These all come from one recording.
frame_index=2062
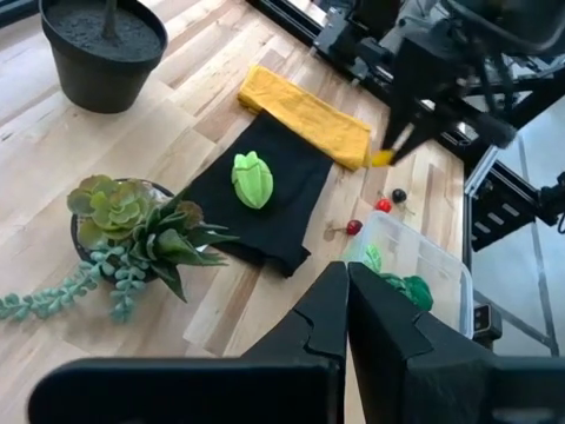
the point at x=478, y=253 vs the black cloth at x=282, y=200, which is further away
The point at x=478, y=253.
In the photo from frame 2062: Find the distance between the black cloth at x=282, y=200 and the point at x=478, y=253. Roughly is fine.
About 200 centimetres.
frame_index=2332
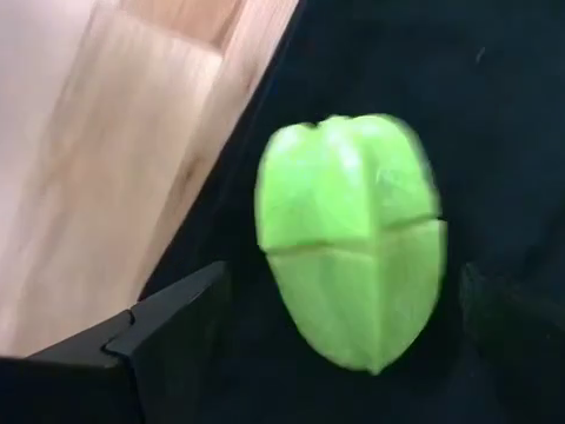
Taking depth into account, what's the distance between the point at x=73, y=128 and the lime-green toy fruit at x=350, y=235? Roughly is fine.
About 10 centimetres.
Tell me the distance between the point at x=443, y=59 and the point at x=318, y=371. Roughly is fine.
About 11 centimetres.
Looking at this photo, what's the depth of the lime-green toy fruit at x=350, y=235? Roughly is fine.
About 9 centimetres.
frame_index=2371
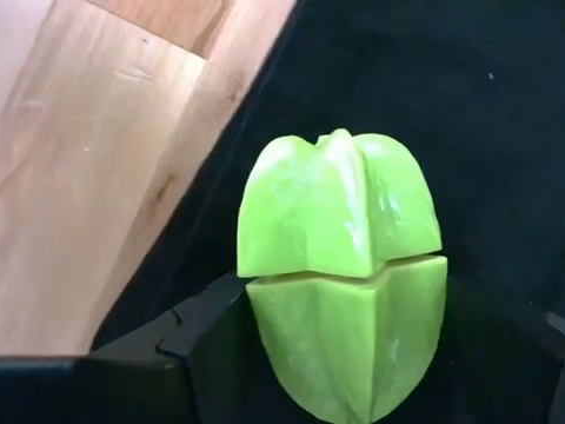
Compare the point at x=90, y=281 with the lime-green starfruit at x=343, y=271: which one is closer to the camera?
The lime-green starfruit at x=343, y=271.
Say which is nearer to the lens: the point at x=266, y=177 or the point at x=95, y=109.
The point at x=266, y=177.
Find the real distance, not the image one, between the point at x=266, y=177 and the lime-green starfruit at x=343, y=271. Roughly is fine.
About 3 centimetres.
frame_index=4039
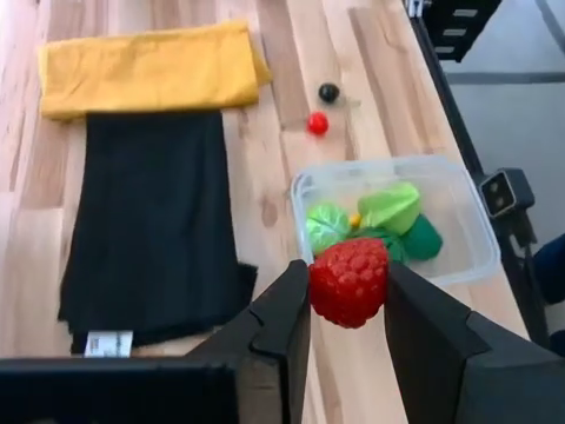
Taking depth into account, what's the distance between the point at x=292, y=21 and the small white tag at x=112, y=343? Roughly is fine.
About 45 centimetres.
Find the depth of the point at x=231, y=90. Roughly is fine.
About 45 centimetres.
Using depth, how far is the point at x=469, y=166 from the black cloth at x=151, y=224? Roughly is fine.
About 37 centimetres.
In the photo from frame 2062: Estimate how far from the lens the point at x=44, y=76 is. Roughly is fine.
About 47 centimetres.
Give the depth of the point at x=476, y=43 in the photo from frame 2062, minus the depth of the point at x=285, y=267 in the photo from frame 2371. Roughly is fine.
22 centimetres.
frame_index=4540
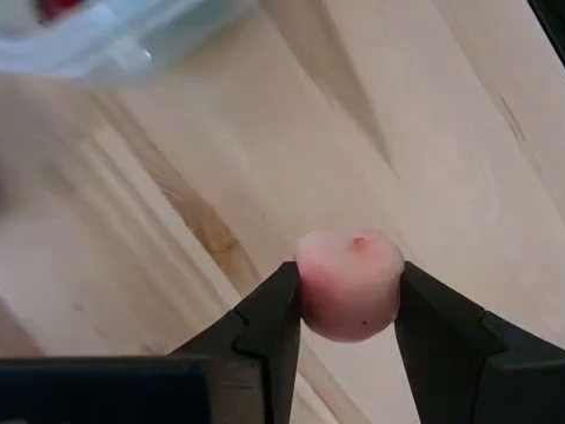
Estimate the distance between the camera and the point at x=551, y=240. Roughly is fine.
About 22 centimetres.
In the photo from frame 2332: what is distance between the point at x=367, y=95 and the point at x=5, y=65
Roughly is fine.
About 12 centimetres.
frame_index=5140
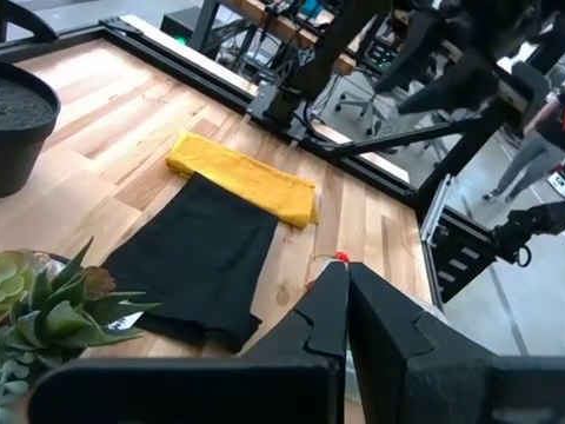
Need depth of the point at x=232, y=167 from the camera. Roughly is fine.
About 62 centimetres.
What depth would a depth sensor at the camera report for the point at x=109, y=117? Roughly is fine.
About 59 centimetres.
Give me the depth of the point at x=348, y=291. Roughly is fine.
About 9 centimetres.
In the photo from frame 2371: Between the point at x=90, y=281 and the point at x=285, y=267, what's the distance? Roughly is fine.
About 6 centimetres.
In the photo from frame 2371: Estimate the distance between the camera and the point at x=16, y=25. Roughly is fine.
About 11 centimetres.
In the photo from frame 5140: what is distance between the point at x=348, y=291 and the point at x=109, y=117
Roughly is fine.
About 59 centimetres.
